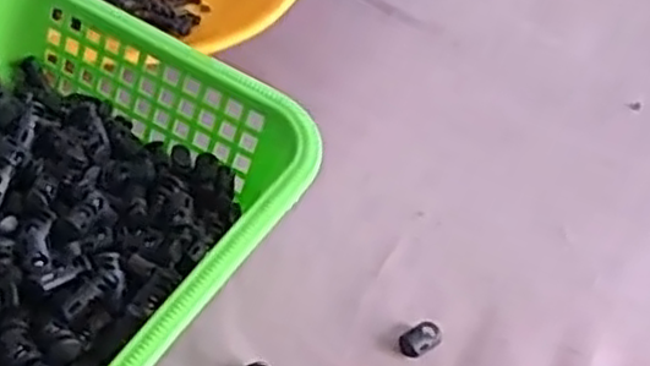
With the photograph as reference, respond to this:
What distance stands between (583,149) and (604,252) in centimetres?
8.4

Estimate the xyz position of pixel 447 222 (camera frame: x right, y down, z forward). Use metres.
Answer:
(0.068, 0.024, 0.502)

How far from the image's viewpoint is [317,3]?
59.9 centimetres

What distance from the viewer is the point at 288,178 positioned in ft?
1.292

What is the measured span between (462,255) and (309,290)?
9.4cm

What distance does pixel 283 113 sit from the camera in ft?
1.381

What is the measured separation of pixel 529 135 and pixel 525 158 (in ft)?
0.072

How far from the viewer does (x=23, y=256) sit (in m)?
0.351

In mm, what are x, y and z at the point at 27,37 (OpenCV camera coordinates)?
(-170, -84, 467)

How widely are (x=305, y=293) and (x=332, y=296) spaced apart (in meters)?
0.015

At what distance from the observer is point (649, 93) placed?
0.616 meters

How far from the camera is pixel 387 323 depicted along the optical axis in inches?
17.61

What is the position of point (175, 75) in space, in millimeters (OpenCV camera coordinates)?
(-80, -57, 445)

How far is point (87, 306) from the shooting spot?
13.31 inches

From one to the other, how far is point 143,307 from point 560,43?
0.406 m

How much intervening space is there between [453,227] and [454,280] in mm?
37

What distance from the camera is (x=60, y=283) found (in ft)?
1.113

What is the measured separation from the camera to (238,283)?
1.426ft
